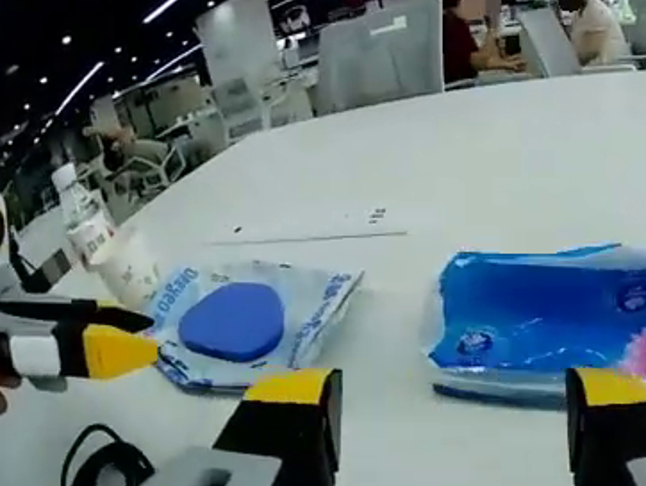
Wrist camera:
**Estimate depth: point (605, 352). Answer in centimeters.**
That's 13.9 centimeters.

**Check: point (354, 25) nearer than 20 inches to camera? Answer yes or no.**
No

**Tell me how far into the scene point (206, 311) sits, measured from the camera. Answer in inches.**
I'd say 12.6 inches.

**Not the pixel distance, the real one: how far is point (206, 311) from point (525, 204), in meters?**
I get 0.302 meters.

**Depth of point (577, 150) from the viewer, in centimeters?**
I'd say 35.0 centimeters.

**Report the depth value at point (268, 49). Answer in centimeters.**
I'd estimate 526.7 centimeters.

